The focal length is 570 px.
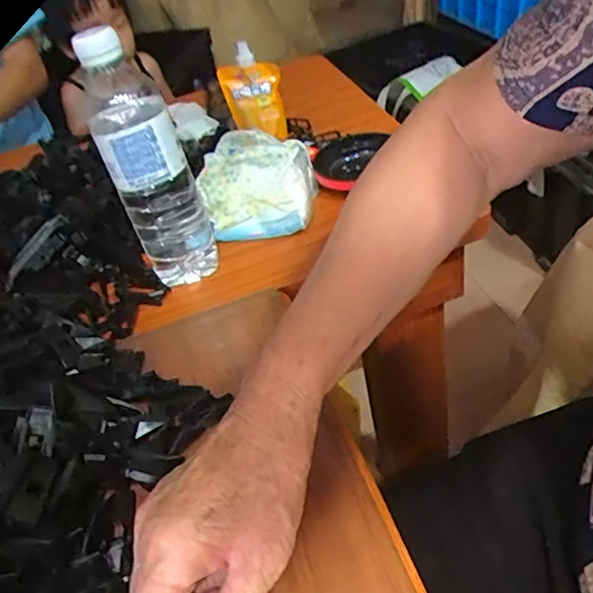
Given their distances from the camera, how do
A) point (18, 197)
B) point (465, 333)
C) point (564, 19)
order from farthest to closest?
point (465, 333) → point (18, 197) → point (564, 19)

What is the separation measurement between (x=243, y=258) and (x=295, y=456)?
0.289 m

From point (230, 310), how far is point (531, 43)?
294mm

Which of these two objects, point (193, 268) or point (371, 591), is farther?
point (193, 268)

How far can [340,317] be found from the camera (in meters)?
0.293

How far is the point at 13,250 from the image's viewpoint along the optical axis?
0.545m

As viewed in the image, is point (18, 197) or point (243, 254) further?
point (18, 197)

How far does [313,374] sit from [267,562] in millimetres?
87

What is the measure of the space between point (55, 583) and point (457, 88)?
0.353m

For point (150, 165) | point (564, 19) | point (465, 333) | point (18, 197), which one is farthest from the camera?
point (465, 333)

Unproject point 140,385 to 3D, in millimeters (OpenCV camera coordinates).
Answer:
(-113, 64, 411)

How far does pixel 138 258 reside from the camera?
0.529 metres

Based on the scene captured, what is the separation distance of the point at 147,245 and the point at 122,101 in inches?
4.58

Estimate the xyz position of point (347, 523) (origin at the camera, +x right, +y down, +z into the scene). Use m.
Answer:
(0.029, 0.128, 0.321)

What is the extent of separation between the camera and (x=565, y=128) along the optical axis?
0.295 m

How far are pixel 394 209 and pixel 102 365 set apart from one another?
0.248m

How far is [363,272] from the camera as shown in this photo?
12.16 inches

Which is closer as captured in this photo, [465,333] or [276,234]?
[276,234]

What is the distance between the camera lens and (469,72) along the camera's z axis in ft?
1.100

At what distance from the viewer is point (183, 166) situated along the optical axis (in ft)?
1.488

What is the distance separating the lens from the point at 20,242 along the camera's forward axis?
1.796 feet

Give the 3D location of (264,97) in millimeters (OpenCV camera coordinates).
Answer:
(-38, -231, 660)

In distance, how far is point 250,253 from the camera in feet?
1.749
